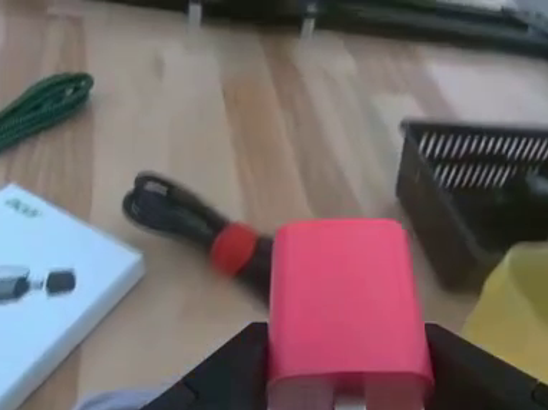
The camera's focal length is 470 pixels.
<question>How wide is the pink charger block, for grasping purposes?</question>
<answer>Approx. 0.030 m.</answer>
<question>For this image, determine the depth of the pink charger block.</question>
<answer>Approx. 0.090 m.</answer>
